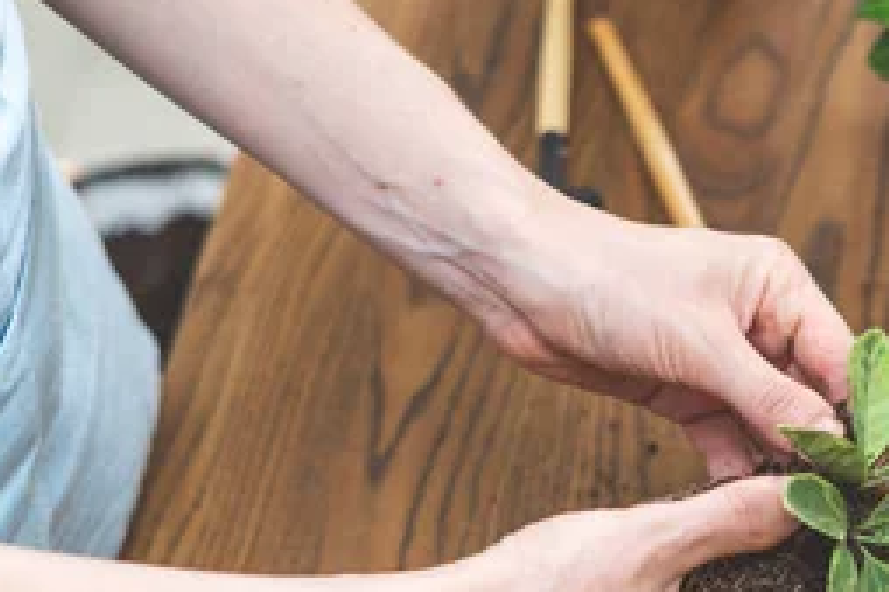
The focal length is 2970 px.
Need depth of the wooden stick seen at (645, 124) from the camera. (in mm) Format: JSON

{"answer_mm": 1267}

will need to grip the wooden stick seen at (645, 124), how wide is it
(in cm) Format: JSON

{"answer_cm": 1.2}

